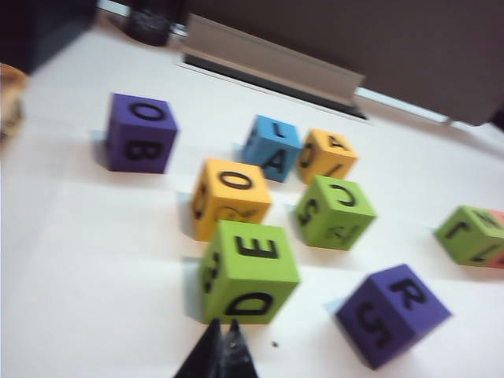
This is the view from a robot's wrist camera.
**After rotating the image 360 degrees, does the blue block at (x=272, y=149) appear to the left of the green cube at (x=471, y=235)?**
Yes

**To focus on the green cube at (x=471, y=235) instead of the green block at (x=249, y=276), should a photographer set the lens nearer or farther?**
Farther

**Measuring how far the yellow-orange cube at (x=231, y=189) is from the green cube at (x=471, y=235), with the tape's end hooked on the yellow-orange cube at (x=231, y=189), which way does the tape run across the photo: left or right?**
Right

**Rejecting the object shown lower in the frame, which of the yellow-orange cube at (x=231, y=189) or the green block at (x=249, y=276) would be chosen?**
The yellow-orange cube

**Suppose the wrist-camera picture is spun 180 degrees. Of the blue block at (x=272, y=149) or the green cube at (x=471, y=235), which ends up closer to the image's top?**
The green cube

